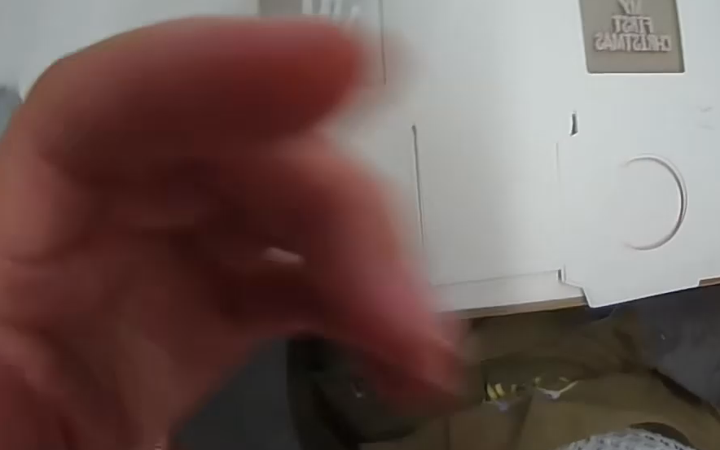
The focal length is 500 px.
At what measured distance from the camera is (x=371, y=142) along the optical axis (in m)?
0.319

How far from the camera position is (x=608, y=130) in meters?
0.318

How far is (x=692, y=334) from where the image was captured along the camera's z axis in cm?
110.5

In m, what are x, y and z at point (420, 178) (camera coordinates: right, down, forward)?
(0.039, -0.030, 0.325)

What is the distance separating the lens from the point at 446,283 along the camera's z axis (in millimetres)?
336

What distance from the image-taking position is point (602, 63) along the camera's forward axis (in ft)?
1.013

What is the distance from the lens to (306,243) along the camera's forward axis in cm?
8.5

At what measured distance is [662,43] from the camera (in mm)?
306

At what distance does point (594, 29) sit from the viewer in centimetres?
30.6

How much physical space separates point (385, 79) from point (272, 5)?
93 mm

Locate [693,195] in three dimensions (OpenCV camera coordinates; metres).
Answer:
(0.252, -0.021, 0.322)

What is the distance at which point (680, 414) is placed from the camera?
0.945 feet

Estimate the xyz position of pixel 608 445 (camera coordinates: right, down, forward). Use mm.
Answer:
(148, 142, 265)
